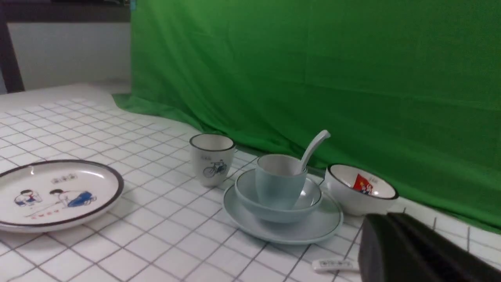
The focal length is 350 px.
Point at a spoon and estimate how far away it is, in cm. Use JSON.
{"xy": [324, 134], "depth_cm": 49.1}
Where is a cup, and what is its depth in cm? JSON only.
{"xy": [213, 147], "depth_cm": 61.5}
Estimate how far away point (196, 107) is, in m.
0.84
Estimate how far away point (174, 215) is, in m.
0.52
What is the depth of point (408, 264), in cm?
8.5
